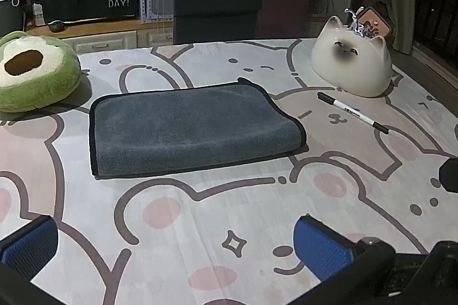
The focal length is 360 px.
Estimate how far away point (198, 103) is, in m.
0.571
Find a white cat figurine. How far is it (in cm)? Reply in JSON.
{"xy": [352, 64], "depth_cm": 59.4}
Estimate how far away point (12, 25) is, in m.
2.035
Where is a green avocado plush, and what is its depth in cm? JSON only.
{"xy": [30, 78], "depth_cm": 51.2}
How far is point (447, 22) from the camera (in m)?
2.197
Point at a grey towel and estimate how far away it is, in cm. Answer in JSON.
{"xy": [193, 126], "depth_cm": 51.8}
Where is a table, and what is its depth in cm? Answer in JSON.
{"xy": [177, 217], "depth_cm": 40.2}
